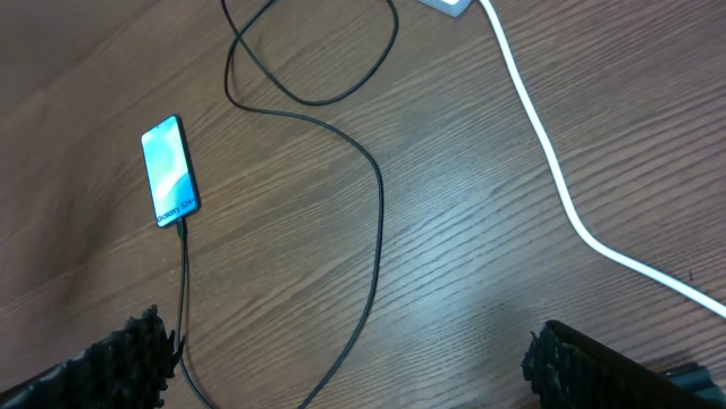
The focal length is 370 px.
Query: Say how far the spot at (x=389, y=356) is from the spot at (x=378, y=67).
A) 644 millimetres
B) 334 millimetres
Result: B) 334 millimetres
Query: Find the distance between the spot at (x=681, y=202) and the camera.
A) 138 millimetres
B) 212 millimetres
C) 324 millimetres
Result: C) 324 millimetres
Query: Say which is more distant from the camera: the spot at (x=378, y=67) or the spot at (x=500, y=149).
A) the spot at (x=500, y=149)
B) the spot at (x=378, y=67)
Result: B) the spot at (x=378, y=67)
Query: Which sits closer to the camera, the spot at (x=50, y=73) or the spot at (x=389, y=356), in this frame?
A) the spot at (x=389, y=356)
B) the spot at (x=50, y=73)
Result: A) the spot at (x=389, y=356)
Query: Camera distance of the spot at (x=370, y=365)?
A) 766 millimetres
B) 392 millimetres
C) 200 millimetres
D) 103 millimetres
Result: B) 392 millimetres
Query: For this image, determine the depth of the spot at (x=416, y=266).
A) 83 millimetres
B) 394 millimetres
C) 180 millimetres
Result: B) 394 millimetres
Query: how far away is the spot at (x=50, y=73) from the spot at (x=416, y=266)
A) 1734 millimetres
B) 506 millimetres
C) 1150 millimetres
D) 763 millimetres
Result: D) 763 millimetres
